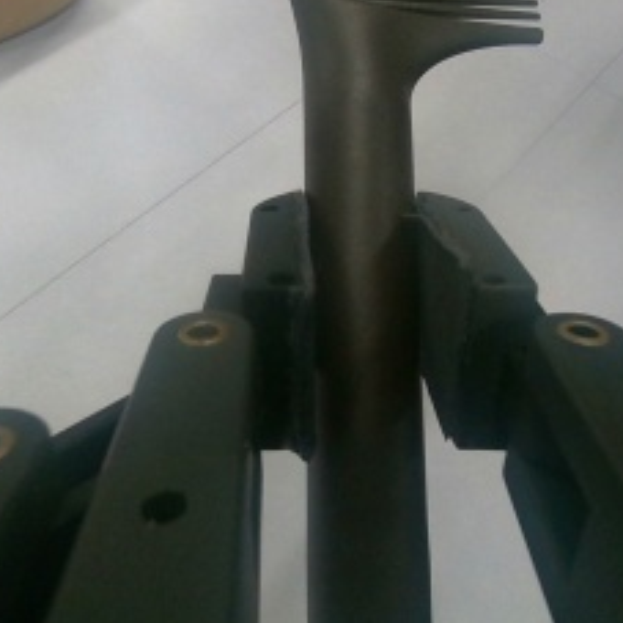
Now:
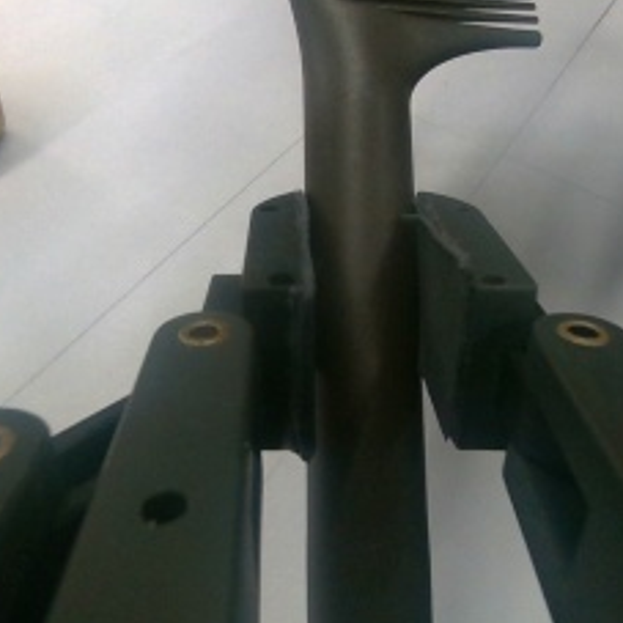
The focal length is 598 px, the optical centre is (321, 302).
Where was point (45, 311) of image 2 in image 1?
[119, 180]
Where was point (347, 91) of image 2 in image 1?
moved
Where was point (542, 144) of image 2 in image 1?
out of view
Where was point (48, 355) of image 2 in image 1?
[120, 223]
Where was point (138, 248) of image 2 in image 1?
[214, 129]
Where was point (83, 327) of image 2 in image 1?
[156, 201]
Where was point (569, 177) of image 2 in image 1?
out of view
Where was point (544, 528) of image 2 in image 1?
on the gripper
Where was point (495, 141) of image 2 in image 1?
[588, 67]
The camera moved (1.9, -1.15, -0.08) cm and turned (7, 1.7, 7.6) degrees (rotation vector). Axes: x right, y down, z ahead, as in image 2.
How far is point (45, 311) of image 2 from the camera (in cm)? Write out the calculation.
In image 1: (119, 180)
Lens distortion: small
With the camera's turn undone = (119, 180) rotated by (-7, -1.7, -7.6) degrees = (93, 282)
Parallax in x = 93 - 45 = 48 px
Pixels from centre = 93 - 321 = -228 px
Depth = (focal length * move right - pixels from centre * move ahead) / parallax = (598 * 1.9 - (-228) * (-0.08)) / 48 = (1136.2 - 18.24) / 48 = 1117.96 / 48 = 23.3 cm
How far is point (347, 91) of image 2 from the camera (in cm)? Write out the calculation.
In image 1: it moved, so can't triangulate
Depth by eye: about 9.8 cm
